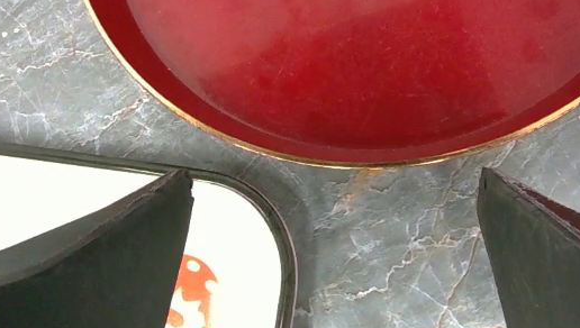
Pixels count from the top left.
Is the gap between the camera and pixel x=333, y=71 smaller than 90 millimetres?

No

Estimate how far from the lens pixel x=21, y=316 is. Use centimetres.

7.6 centimetres

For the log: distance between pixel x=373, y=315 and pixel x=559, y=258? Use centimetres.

12.8 centimetres

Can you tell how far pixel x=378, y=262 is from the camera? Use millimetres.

212 millimetres

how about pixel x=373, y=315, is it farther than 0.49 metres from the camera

No

